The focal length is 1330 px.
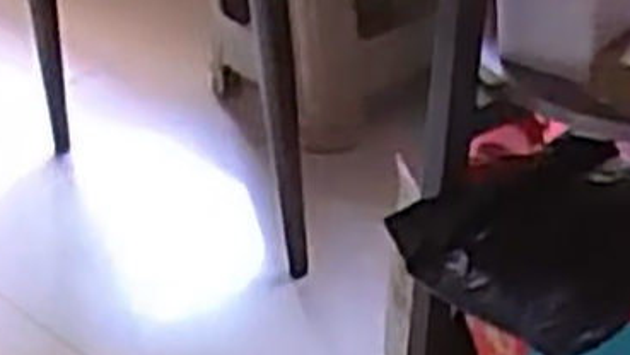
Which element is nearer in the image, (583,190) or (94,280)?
(583,190)

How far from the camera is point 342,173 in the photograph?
63.56 inches

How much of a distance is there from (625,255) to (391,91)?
2.343ft

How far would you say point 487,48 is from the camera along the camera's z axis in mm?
961

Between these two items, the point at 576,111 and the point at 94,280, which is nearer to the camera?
the point at 576,111

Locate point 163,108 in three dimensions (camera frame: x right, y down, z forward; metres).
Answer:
(-0.218, -0.099, 1.928)

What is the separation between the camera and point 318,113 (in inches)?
64.83

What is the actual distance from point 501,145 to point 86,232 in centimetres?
79.1

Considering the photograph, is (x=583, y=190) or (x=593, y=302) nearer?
(x=593, y=302)

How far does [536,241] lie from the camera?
963 mm

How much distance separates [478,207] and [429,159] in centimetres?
65.0

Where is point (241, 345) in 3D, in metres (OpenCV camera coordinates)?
(-0.083, 0.189, 1.496)

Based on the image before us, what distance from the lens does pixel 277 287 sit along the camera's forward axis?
1.467 m

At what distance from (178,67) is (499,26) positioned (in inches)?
38.12

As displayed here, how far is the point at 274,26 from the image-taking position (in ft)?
5.254

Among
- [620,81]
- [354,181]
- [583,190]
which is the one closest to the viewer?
[620,81]

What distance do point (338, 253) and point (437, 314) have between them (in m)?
0.322

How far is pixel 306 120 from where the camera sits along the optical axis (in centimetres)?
164.6

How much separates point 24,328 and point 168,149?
1094 millimetres

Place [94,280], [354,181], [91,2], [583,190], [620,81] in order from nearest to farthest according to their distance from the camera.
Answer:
[620,81] < [583,190] < [354,181] < [94,280] < [91,2]

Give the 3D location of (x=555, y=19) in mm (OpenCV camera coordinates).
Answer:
(165, -108, 915)

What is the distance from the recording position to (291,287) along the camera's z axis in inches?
57.40

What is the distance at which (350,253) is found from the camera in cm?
143.9
